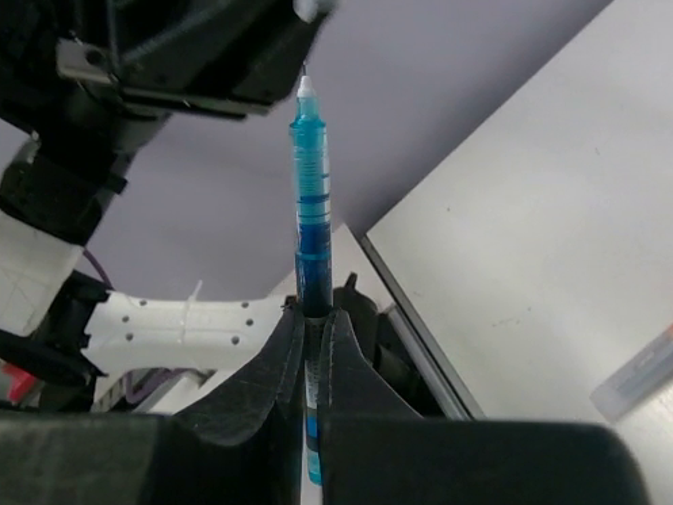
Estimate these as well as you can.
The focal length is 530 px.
Q: Please report the distance between the lens and point column 589, row 156. Report lengths in millimetres.
A: roughly 531mm
Q: Q: distance between point column 236, row 343 and the thin blue pen at column 310, row 192, in millimetres?
A: roughly 331mm
Q: Depth reading at the thin blue pen at column 310, row 192, in millimetres?
A: roughly 131mm
Q: Distance of point column 447, row 106 from the lens, in millimetres?
A: roughly 701mm
Q: Tell me how far into the scene point column 402, row 123 sits, measured from the camera. Report lengths in millimetres.
A: roughly 697mm
Q: Please give distance of point column 589, row 156 from point column 566, row 409. Report lengths in millimetres.
A: roughly 263mm
Q: Does the camera see point column 523, row 122 at a greater distance than point column 566, row 409? Write 1 for yes and 0 for no.
A: 1
Q: i need the depth for point column 236, row 343
Report lengths in millimetres.
A: roughly 440mm
